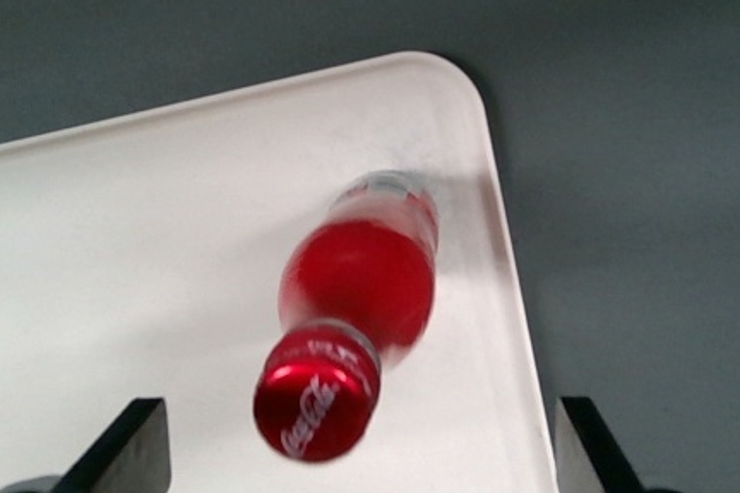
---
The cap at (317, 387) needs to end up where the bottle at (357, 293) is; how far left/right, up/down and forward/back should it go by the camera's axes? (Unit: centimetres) Right by 0.6 cm, up by 1.4 cm and forward by 4.4 cm
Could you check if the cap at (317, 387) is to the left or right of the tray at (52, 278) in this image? Right
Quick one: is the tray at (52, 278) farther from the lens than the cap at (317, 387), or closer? Farther
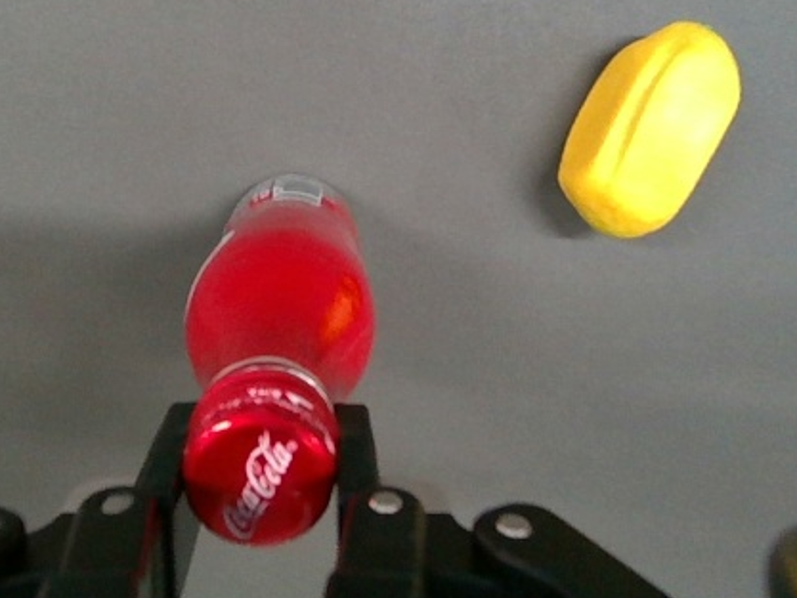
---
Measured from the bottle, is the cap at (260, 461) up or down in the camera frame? Down
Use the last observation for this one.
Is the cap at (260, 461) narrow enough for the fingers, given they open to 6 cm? Yes
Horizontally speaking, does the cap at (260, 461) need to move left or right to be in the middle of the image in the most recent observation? Right
